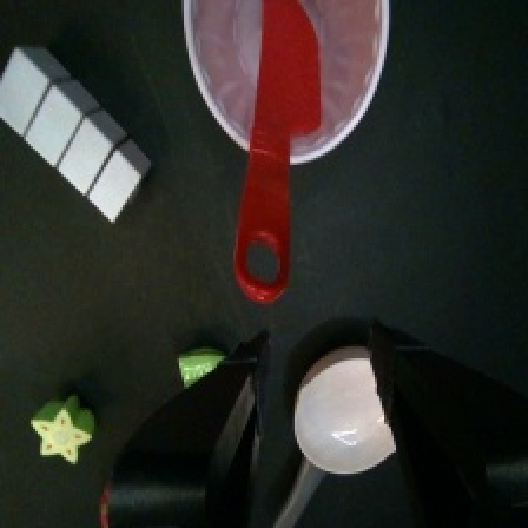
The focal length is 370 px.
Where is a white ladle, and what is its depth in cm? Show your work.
Pixel: (342, 406)
Edges: (294, 438), (387, 454)
Apparent span = sqrt((387 - 294)**2 + (454 - 438)**2) = 94 px
Real span ~ 11.0 cm
Distance from the camera = focal length * real span / apparent span = 370 * 11.0 / 94 = 43.3 cm
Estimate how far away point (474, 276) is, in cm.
40.1
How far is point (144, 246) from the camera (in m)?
0.355
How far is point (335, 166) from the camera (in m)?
0.353
